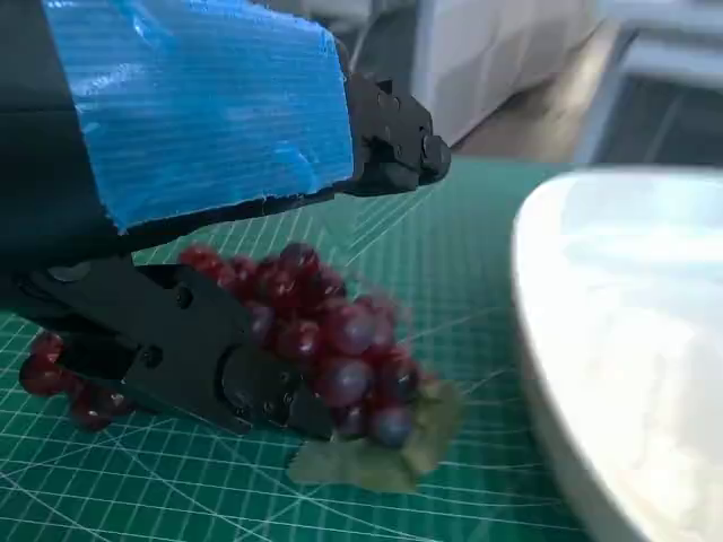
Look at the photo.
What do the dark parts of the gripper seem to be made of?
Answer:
Black plastic or metal
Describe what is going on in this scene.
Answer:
A black gripper with blue tape on it is positioned around some dark red grapes with leaves, which rest on a green mat marked with a grid. A white container with a rounded rim sits to the right. The background is blurry, with pale surfaces and a patch of brownish floor.
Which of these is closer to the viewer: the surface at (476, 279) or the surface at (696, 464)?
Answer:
The surface at (696, 464).
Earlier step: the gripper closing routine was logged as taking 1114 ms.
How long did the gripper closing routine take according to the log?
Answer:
It was logged as taking 1114 ms.
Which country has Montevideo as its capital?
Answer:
Uruguay
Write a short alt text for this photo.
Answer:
A black gripper reaches over red grapes on a gridded mat beside a white container.
